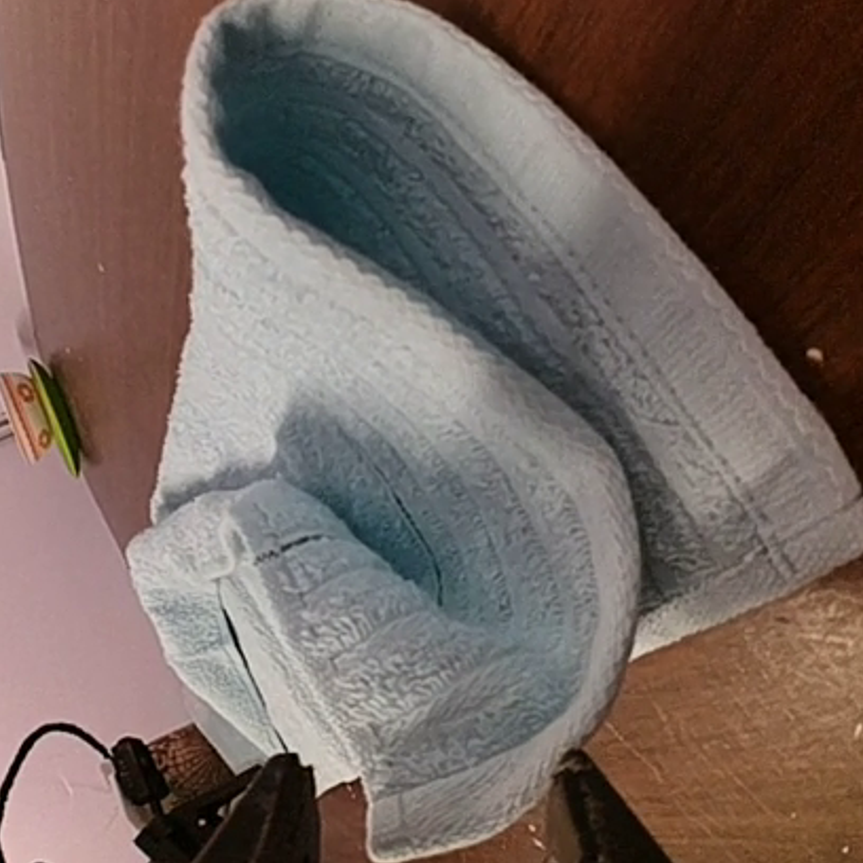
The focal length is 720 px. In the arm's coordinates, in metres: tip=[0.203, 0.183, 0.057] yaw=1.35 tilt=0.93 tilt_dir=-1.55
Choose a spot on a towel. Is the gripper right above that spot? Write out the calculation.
Towel: at (483, 436)
Going straight down, the gripper lands at: (553, 694)
Error right in the picture ≈ -0.030 m
Error up in the picture ≈ 0.029 m
Picture right, in the arm's axes = (cos(yaw), sin(yaw)) = (cos(1.35), sin(1.35)) = (0.219, 0.976)
Picture up, in the arm's axes = (-sin(yaw), cos(yaw)) = (-0.976, 0.219)
Move = error right · picture right + error up · picture up = -0.030 · (0.219, 0.976) + 0.029 · (-0.976, 0.219) = (-0.035, -0.023) m
Target = tip + move = (0.203, 0.183) + (-0.035, -0.023) = (0.168, 0.160) m
Distance to move = √((-0.035)² + (-0.023)²) = 0.042 m
Lined up (within 0.02 m)? 0.042 ≥ 0.02, so no
